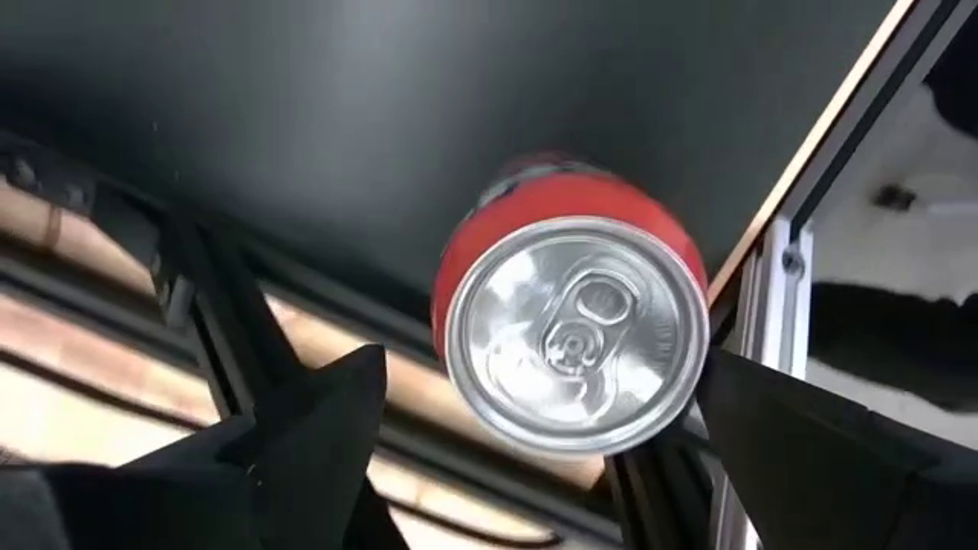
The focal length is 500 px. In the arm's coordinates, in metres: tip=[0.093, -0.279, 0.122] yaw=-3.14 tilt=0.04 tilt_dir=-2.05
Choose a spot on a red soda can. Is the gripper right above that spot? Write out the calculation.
Red soda can: at (573, 330)
Where the gripper would land: (539, 366)
Gap right in the picture ≈ 0.006 m
Gap up in the picture ≈ 0.010 m
Picture right, in the arm's axes = (cos(yaw), sin(yaw)) = (cos(-3.14), sin(-3.14)) = (-1.000, -0.002)
Picture up, in the arm's axes = (-sin(yaw), cos(yaw)) = (0.002, -1.000)
Move = gap right × picture right + gap up × picture up = 0.006 × (-1.000, -0.002) + 0.010 × (0.002, -1.000) = (-0.006, -0.010) m
New position = tip + move = (0.093, -0.279) + (-0.006, -0.010) = (0.087, -0.289) m
Distance to move = √((-0.006)² + (-0.010)²) = 0.012 m
Lined up (within 0.02 m)? 0.012 < 0.02, so yes
